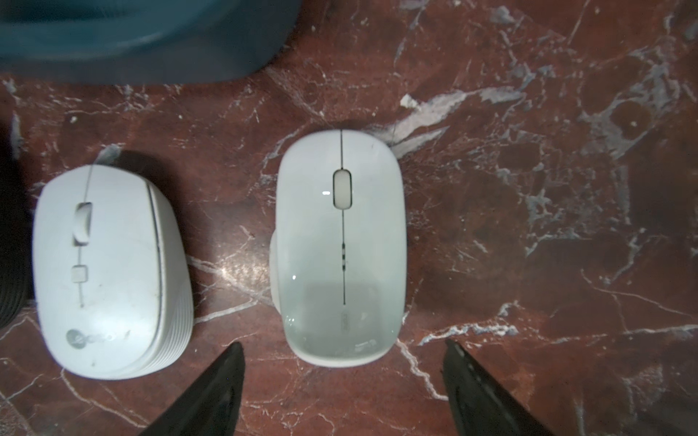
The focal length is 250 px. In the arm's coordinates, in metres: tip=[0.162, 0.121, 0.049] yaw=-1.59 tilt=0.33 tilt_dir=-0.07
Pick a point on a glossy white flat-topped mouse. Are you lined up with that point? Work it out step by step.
Glossy white flat-topped mouse: at (342, 245)
Where the gripper would land: (345, 344)
Error right in the picture ≈ -0.002 m
Error up in the picture ≈ 0.038 m
Picture right, in the arm's axes = (cos(yaw), sin(yaw)) = (cos(-1.59), sin(-1.59)) = (-0.019, -1.000)
Picture up, in the arm's axes = (-sin(yaw), cos(yaw)) = (1.000, -0.019)
Move = error right × picture right + error up × picture up = -0.002 × (-0.019, -1.000) + 0.038 × (1.000, -0.019) = (0.038, 0.001) m
New position = tip + move = (0.162, 0.121) + (0.038, 0.001) = (0.200, 0.122) m
Distance to move = √(0.038² + 0.001²) = 0.038 m
Lined up (within 0.02 m)? 0.038 ≥ 0.02, so no
